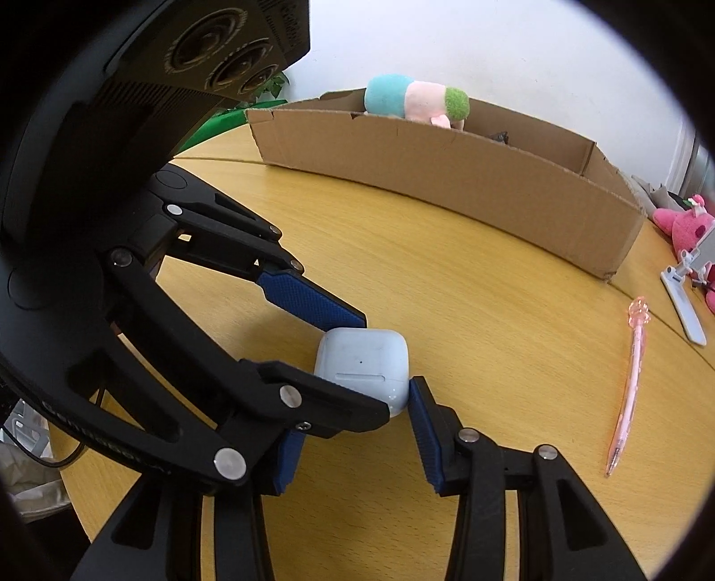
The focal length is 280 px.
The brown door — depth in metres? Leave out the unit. Not found
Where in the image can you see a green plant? (268, 87)
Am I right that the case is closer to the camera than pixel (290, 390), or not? No
